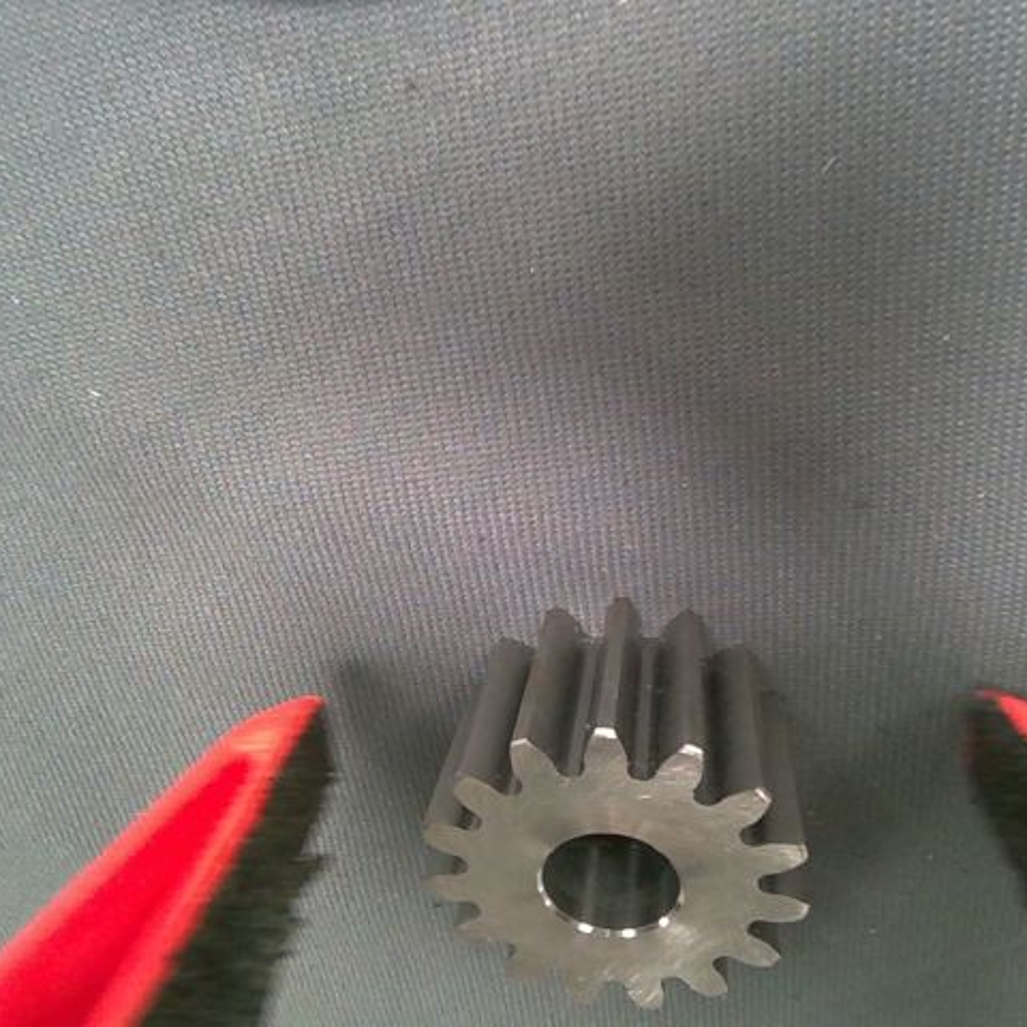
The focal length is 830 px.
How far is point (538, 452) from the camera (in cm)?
9.0
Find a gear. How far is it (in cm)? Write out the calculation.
Pixel: (612, 814)
Edges: (426, 836), (791, 779)
Apparent span = sqrt((791 - 426)**2 + (836 - 779)**2) = 369 px
Actual span ~ 3.8 cm
Depth = focal length * actual span / apparent span = 830 * 3.8 / 369 = 8.5 cm
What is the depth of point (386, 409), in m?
0.090
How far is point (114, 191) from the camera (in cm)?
8.3
